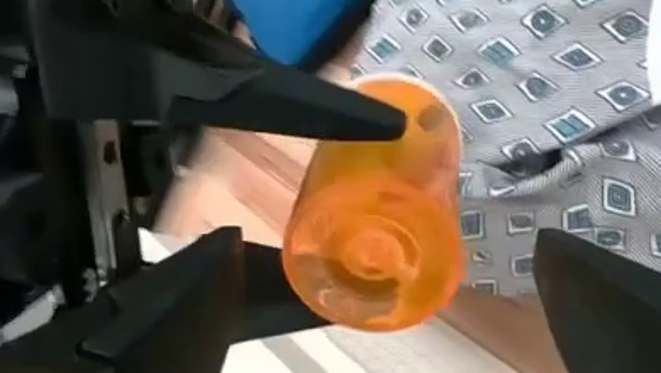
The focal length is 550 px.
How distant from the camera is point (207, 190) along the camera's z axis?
64.7 centimetres

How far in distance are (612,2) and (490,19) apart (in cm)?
6.4

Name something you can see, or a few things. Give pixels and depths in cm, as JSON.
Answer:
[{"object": "grey-white dotted garment", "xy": [609, 68], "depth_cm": 27.9}]

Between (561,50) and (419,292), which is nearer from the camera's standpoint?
(419,292)

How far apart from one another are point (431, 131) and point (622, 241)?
201 millimetres

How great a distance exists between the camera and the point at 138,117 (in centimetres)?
12.5

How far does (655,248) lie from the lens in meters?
0.290

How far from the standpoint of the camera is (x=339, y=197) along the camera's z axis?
0.371ft

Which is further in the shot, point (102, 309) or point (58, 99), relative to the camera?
point (58, 99)

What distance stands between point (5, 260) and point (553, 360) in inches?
13.90

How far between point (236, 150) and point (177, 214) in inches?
4.85

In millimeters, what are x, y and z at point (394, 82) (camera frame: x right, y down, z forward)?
(19, -31, 161)

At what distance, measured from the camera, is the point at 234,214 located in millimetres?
611

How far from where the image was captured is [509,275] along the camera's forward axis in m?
0.329

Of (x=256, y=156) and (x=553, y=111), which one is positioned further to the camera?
(x=256, y=156)

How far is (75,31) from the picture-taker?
11.4 centimetres

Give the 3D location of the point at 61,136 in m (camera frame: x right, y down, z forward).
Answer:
(-0.068, -0.013, 0.140)

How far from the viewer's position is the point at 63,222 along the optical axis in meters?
0.143
